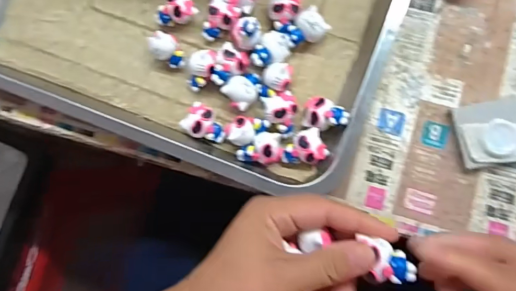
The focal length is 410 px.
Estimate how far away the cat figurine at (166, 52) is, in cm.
34.2
